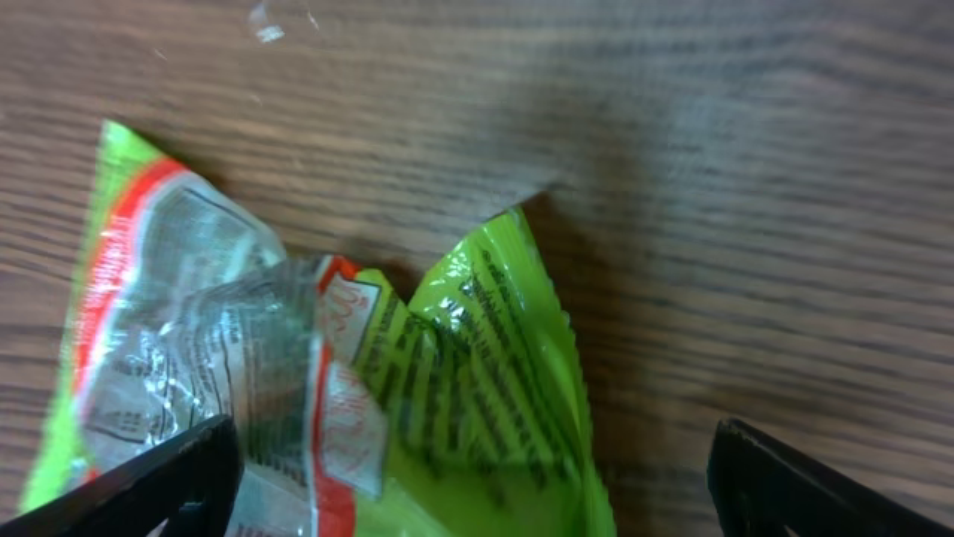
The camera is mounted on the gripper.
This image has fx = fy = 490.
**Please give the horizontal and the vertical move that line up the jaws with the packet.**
Left: 0.5 inches, up: 0.4 inches.

